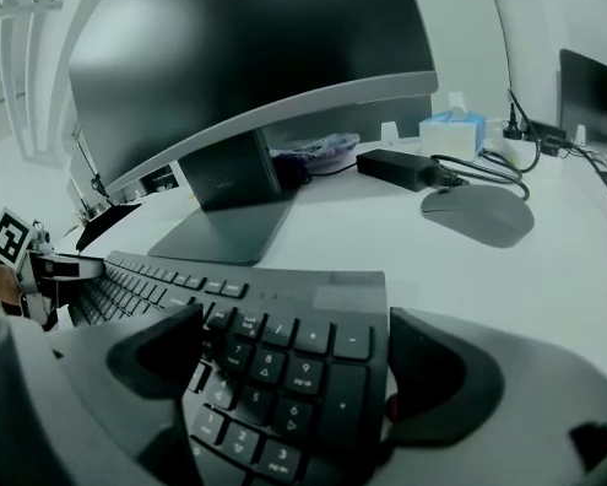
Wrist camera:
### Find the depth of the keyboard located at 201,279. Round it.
About 5 in

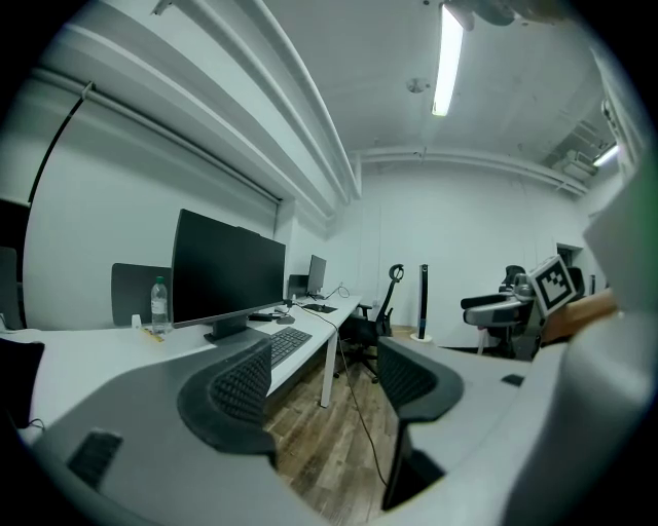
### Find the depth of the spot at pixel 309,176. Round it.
About 62 in

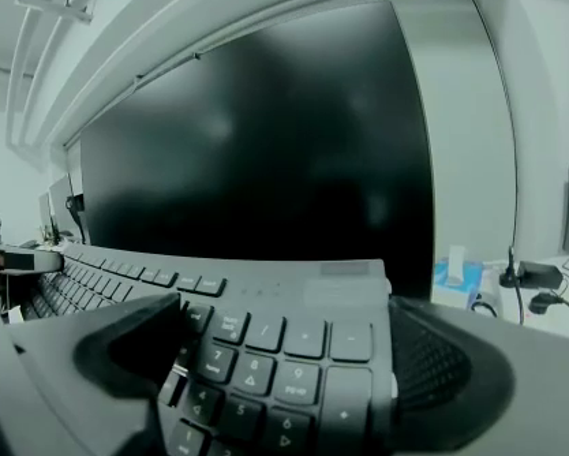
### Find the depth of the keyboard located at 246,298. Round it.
About 4 in

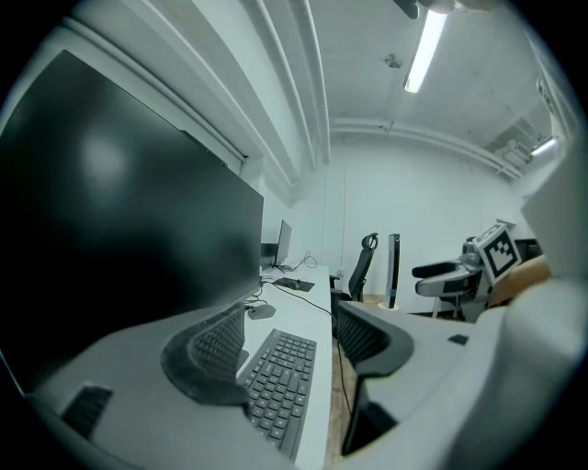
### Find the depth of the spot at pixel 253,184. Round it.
About 45 in

